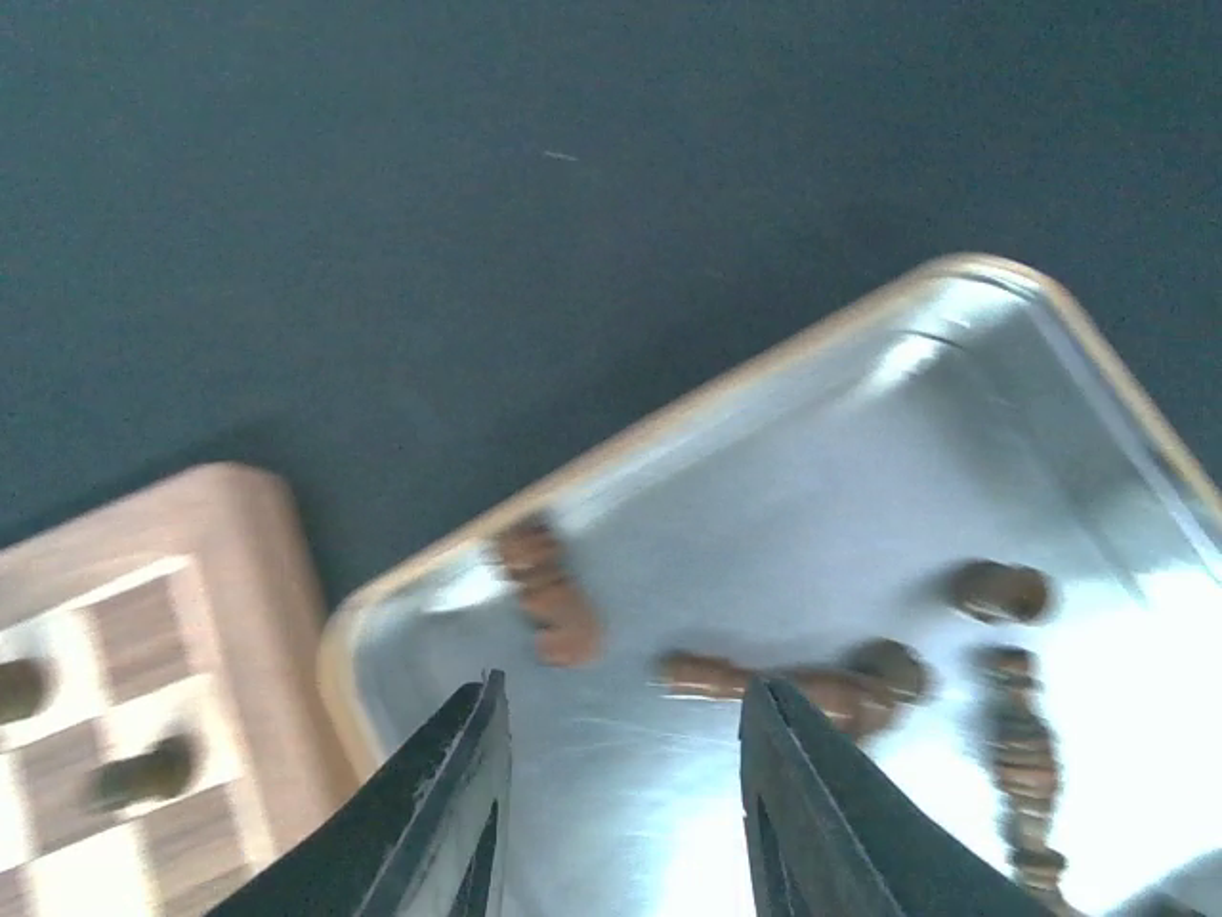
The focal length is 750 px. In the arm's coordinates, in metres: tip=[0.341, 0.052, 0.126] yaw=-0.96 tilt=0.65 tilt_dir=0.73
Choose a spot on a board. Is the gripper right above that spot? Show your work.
Board: pixel (167, 610)
Going straight down, the gripper lands at: (660, 659)
Error right in the image ≈ -0.136 m
Error up in the image ≈ 0.013 m
Image right, in the arm's axes = (cos(yaw), sin(yaw)) = (cos(-0.96), sin(-0.96)) = (0.574, -0.819)
Image up, in the arm's axes = (-sin(yaw), cos(yaw)) = (0.819, 0.574)
Move = error right × image right + error up × image up = -0.136 × (0.574, -0.819) + 0.013 × (0.819, 0.574) = (-0.067, 0.119) m
Target = tip + move = (0.341, 0.052) + (-0.067, 0.119) = (0.274, 0.171) m
Length of the move = √((-0.067)² + 0.119²) = 0.137 m
Lined up (within 0.02 m)? 0.137 ≥ 0.02, so no
